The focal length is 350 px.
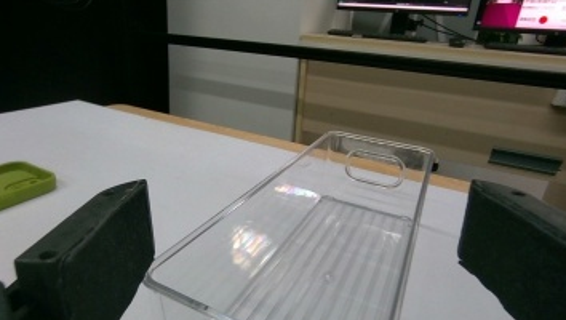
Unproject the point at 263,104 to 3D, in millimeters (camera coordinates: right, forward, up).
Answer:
(-98, 1677, 264)

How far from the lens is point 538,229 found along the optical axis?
7.3 centimetres

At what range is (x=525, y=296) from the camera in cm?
7.6

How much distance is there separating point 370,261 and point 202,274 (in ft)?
0.48

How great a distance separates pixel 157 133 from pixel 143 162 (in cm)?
12.0

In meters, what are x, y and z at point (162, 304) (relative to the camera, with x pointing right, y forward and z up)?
(-0.049, 0.137, -0.059)

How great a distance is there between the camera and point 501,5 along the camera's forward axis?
1475mm

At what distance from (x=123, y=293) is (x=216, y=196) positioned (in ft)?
0.94

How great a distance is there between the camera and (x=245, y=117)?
5.712 feet

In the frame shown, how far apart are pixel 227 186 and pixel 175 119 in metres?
0.35

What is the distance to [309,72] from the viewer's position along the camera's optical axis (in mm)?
1557

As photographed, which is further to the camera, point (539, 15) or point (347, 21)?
point (347, 21)

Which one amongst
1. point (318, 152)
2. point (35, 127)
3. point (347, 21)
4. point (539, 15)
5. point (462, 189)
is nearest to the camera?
point (318, 152)

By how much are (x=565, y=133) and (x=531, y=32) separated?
505 millimetres

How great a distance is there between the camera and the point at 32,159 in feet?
1.33

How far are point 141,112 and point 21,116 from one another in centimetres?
20.3

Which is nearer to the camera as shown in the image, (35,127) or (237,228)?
(237,228)

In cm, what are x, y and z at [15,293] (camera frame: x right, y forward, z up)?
(-4.5, 5.6, -2.2)

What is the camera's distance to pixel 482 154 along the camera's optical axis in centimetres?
133.7

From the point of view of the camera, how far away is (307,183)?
31.7cm

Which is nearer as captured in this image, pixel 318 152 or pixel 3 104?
pixel 318 152

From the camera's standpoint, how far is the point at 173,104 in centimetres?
191.2

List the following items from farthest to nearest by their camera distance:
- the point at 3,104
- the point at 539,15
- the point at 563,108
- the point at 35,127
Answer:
the point at 539,15, the point at 3,104, the point at 563,108, the point at 35,127
